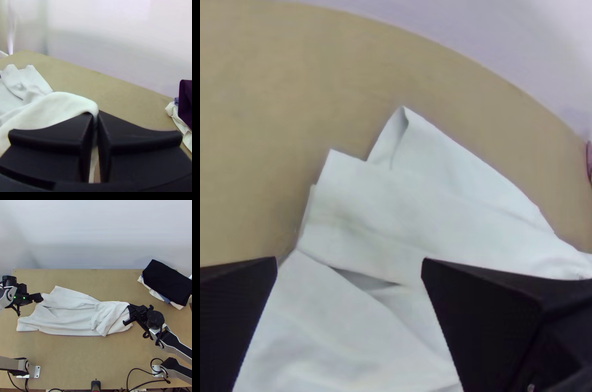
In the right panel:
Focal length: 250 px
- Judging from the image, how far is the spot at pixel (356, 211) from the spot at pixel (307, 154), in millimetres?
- The distance of the spot at pixel (356, 211) from the spot at pixel (307, 154) is about 65 mm.
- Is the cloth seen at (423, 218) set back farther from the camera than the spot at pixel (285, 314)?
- Yes
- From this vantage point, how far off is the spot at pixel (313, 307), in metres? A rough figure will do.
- The spot at pixel (313, 307) lies at roughly 0.18 m from the camera.
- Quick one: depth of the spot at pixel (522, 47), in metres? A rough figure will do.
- Measured from the camera, the spot at pixel (522, 47) is 0.40 m away.
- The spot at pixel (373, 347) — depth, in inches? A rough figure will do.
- The z-distance from the camera to the spot at pixel (373, 347) is 8 in.
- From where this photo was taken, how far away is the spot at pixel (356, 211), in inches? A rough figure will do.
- The range from the camera to the spot at pixel (356, 211) is 8 in.
